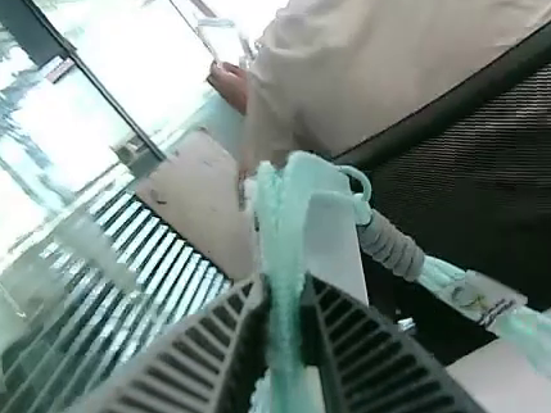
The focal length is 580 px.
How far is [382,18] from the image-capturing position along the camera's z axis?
59.9 centimetres

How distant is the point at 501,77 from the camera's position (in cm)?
50.2

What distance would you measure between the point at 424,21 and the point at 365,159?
0.166 meters

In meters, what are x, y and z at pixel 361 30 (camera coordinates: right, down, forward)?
(0.091, -0.186, 0.602)

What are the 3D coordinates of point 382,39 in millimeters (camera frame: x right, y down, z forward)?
(112, -176, 599)

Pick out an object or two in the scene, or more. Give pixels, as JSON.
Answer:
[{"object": "teal tassel", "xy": [515, 328]}]

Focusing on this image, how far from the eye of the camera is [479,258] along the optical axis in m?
0.576

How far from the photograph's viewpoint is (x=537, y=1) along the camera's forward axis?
22.17 inches

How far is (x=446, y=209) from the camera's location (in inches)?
21.88

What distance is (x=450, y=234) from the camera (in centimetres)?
56.6

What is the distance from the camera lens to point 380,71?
1.961 feet

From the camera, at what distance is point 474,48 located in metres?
0.564
